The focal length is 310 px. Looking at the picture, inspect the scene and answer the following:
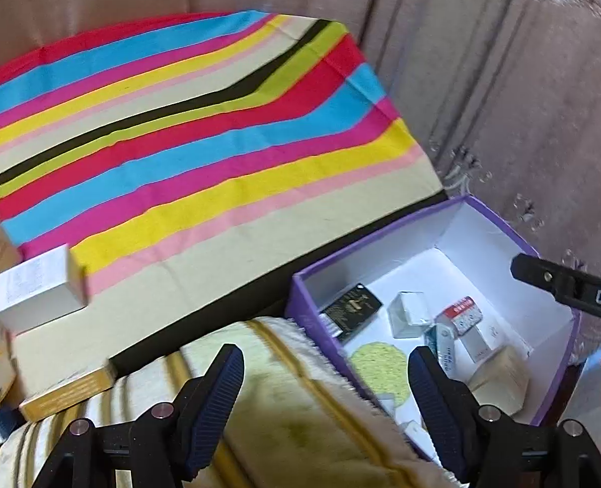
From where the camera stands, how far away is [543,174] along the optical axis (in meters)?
0.713

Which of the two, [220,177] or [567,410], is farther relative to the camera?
[567,410]

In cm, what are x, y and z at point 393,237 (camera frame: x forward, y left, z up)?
(33.3, -10.3, 0.8)

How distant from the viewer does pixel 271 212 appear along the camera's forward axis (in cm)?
30.7

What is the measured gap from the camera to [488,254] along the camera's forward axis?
39.2cm

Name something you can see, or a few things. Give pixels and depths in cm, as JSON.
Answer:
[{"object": "cloth", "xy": [168, 132], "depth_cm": 39.3}]

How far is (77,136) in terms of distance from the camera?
1.227 ft

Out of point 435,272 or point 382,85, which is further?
point 382,85

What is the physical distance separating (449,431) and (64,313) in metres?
0.266

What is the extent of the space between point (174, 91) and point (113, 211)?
0.313 meters

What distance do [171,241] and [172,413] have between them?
8.35 inches

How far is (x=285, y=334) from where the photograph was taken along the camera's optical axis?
0.715 ft

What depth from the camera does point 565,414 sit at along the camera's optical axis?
69.0cm

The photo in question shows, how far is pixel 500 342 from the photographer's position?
1.014ft

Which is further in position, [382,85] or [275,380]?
[382,85]

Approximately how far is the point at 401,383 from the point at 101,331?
29.1cm

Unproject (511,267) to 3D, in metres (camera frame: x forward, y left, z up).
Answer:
(0.175, -0.142, -0.014)

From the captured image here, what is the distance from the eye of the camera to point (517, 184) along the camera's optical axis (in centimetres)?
81.7
